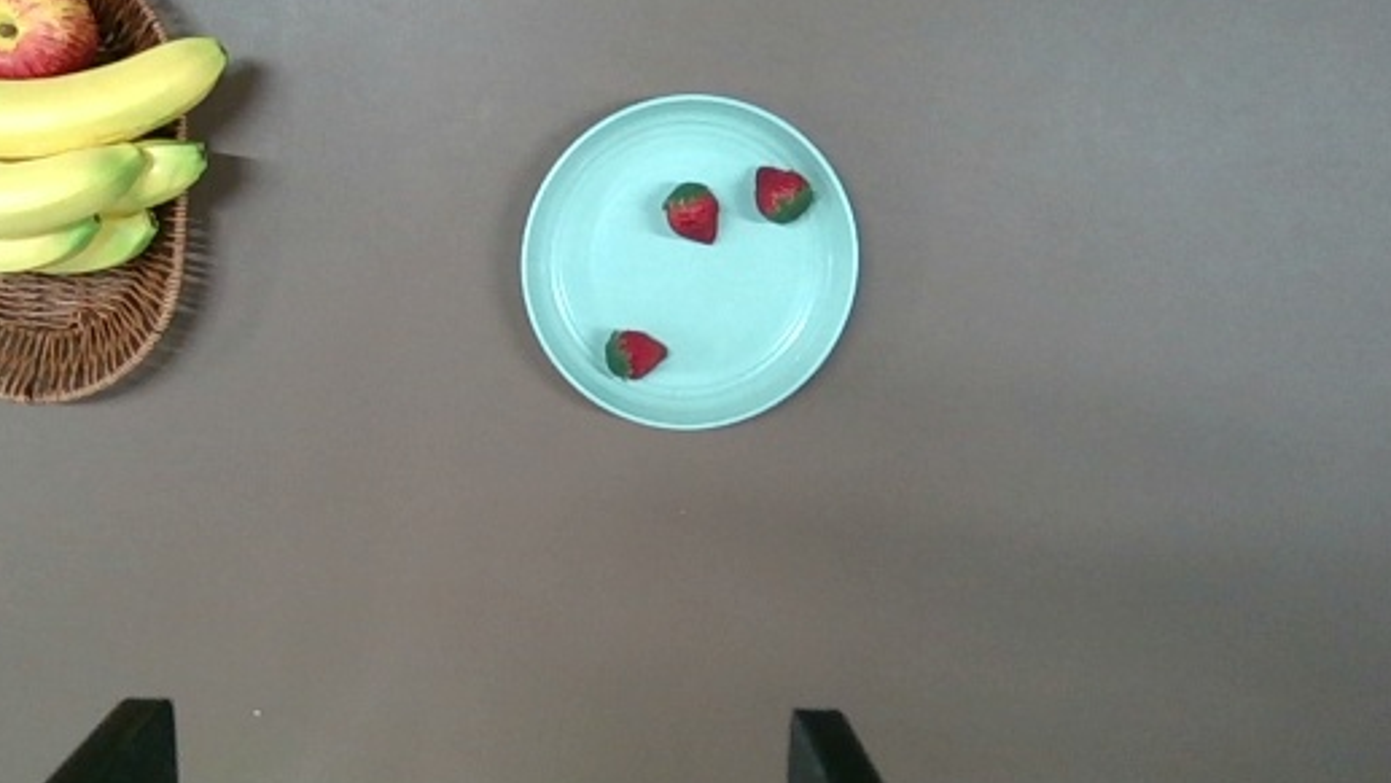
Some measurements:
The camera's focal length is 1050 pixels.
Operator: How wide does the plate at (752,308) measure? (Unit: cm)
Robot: 19.8
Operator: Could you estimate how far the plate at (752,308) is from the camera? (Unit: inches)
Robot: 25.2
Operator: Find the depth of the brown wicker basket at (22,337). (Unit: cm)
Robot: 65.8
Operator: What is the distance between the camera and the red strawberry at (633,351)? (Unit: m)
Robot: 0.636
